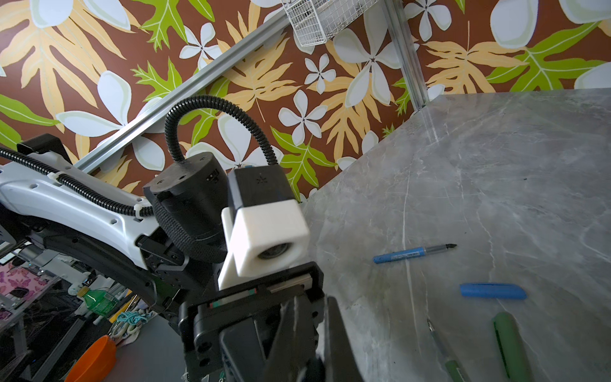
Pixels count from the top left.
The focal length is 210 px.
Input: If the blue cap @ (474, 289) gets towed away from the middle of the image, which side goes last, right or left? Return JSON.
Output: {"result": "left"}
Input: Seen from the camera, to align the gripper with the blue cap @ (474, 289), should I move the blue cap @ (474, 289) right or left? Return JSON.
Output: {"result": "left"}
